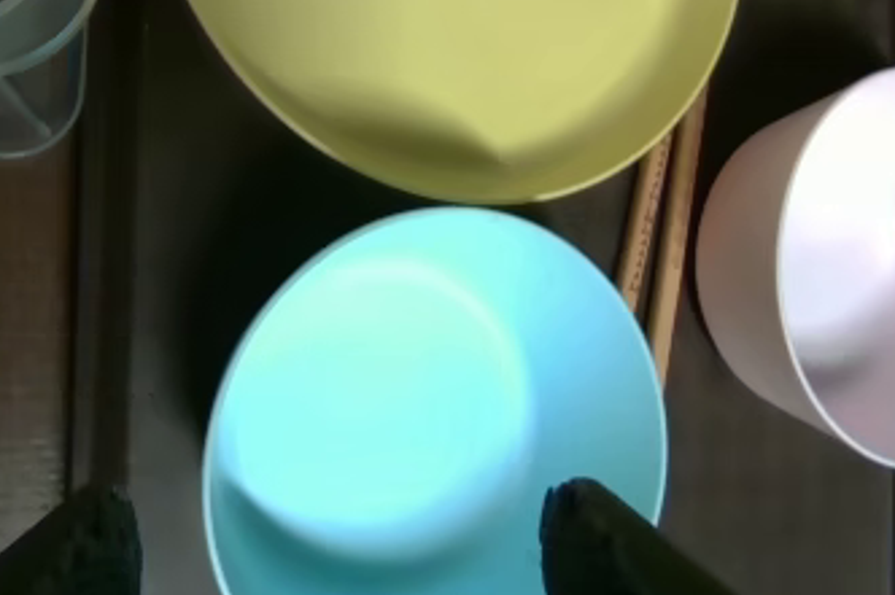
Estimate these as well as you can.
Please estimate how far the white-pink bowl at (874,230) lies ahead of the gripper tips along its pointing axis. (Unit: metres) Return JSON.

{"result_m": 0.201}

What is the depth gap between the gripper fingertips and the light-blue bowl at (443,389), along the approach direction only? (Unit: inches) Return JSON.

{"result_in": 5.2}

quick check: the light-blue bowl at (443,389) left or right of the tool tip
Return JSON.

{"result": "right"}

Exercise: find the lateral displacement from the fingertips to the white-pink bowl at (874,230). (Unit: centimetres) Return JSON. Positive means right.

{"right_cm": 19.0}

